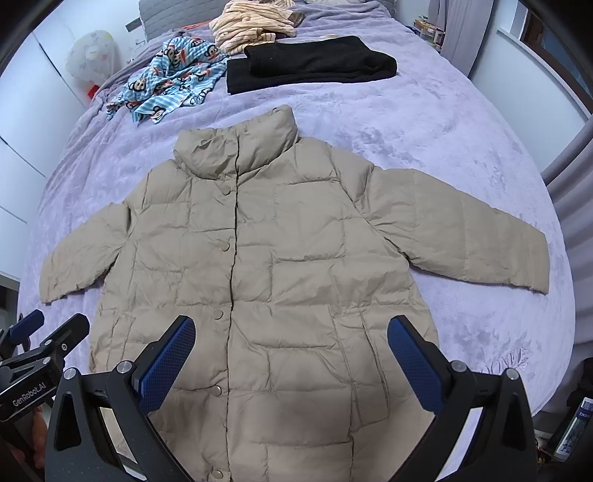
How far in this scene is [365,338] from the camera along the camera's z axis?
250 millimetres

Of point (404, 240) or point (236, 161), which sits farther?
point (236, 161)

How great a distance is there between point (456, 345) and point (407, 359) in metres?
0.271

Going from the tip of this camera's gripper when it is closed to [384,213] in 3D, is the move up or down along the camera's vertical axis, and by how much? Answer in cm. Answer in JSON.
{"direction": "up", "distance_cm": 9.2}

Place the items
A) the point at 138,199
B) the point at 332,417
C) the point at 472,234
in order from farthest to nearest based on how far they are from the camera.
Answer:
the point at 138,199, the point at 472,234, the point at 332,417

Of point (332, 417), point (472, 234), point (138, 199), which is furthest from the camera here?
point (138, 199)

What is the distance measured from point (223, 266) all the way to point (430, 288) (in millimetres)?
300

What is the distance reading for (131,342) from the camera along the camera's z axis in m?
0.267

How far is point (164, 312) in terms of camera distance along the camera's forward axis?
28.6 cm

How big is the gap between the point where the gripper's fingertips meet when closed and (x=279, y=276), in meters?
0.167

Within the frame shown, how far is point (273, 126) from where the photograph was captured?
340 mm

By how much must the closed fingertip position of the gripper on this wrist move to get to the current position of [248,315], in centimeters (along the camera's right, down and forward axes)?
(-5.4, 4.5, 14.9)

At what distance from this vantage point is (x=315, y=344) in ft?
0.834

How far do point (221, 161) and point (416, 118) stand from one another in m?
0.436

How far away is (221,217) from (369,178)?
24.3 cm

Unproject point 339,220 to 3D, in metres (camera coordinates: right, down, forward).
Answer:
(0.070, -0.045, 0.316)

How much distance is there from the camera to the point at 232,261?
311mm

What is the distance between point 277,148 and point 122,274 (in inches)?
13.68

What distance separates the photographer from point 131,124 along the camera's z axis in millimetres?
496

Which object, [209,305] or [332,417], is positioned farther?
[209,305]

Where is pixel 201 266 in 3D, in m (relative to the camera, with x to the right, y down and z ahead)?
(-0.129, 0.020, 0.311)

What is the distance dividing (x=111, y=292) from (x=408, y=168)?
56.3 centimetres

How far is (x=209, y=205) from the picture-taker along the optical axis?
35.7cm

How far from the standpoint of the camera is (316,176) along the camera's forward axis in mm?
342

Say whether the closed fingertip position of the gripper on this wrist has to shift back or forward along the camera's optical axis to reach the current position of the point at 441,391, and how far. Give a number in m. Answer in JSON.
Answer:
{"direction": "back", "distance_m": 0.079}

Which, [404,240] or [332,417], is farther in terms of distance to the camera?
[404,240]

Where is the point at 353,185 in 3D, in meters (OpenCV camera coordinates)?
(0.096, -0.102, 0.331)
